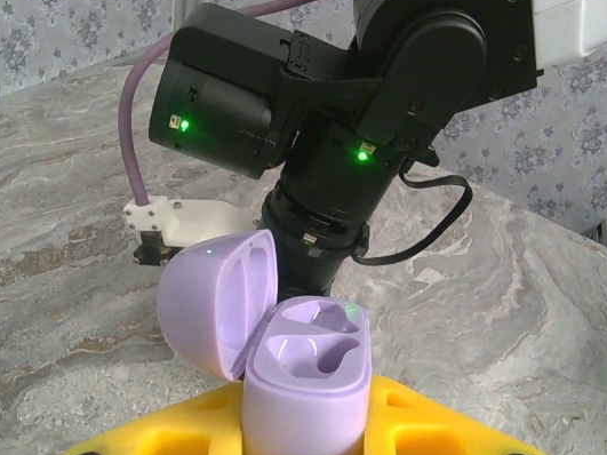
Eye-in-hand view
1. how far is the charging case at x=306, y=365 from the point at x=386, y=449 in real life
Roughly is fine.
~2 centimeters
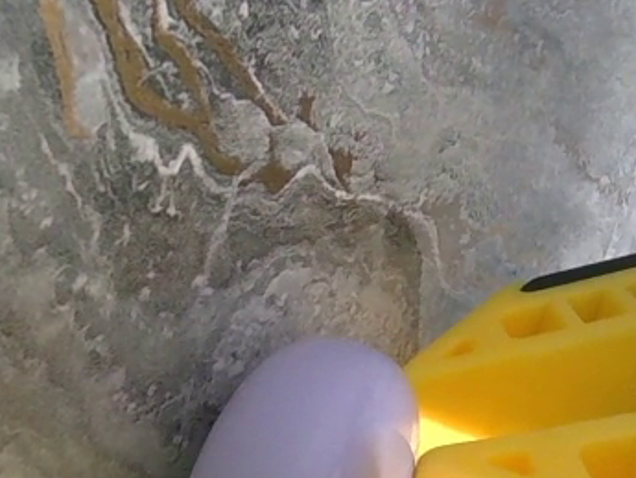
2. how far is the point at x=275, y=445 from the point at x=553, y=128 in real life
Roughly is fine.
~13 centimeters
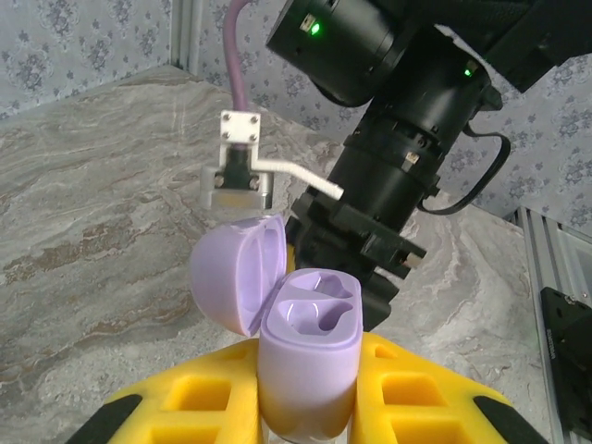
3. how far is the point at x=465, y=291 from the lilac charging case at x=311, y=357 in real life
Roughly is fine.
~45 centimeters
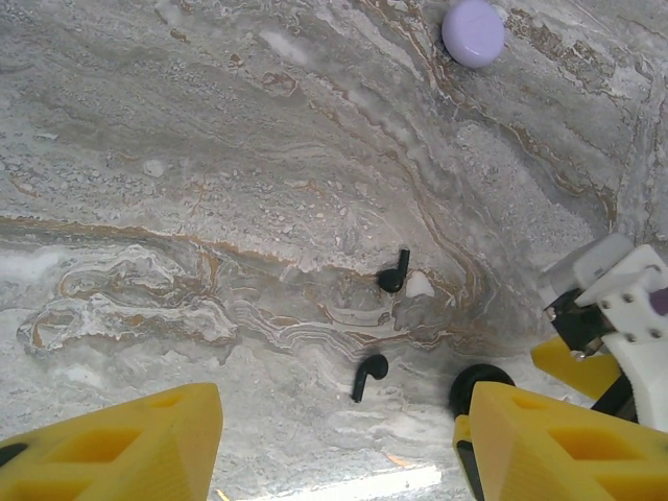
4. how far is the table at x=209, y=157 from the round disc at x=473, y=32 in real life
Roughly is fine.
~21 centimeters
